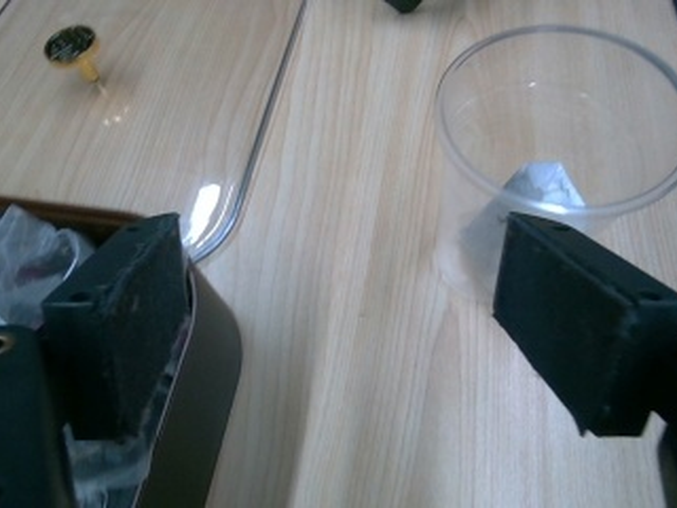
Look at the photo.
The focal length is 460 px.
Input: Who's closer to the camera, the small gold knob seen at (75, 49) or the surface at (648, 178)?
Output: The surface at (648, 178).
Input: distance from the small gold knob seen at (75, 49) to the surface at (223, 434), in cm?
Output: 23.6 centimetres.
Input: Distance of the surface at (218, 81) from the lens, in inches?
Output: 11.3 inches.
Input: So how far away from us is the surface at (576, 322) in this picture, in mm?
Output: 81 millimetres.
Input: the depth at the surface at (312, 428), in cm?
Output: 19.0 centimetres.
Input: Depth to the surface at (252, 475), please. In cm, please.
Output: 18.4 centimetres.
